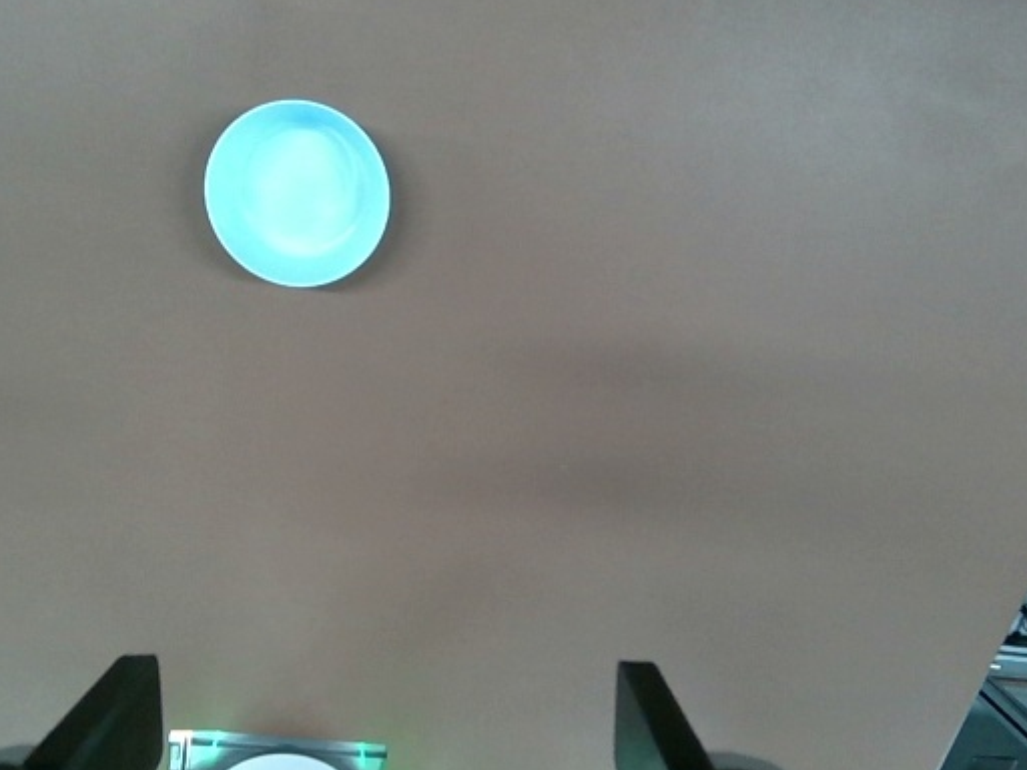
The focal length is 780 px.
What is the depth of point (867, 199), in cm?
58.8
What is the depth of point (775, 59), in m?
0.55
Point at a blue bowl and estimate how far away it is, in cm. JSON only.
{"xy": [295, 177], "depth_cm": 54.3}
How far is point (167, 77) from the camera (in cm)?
51.5
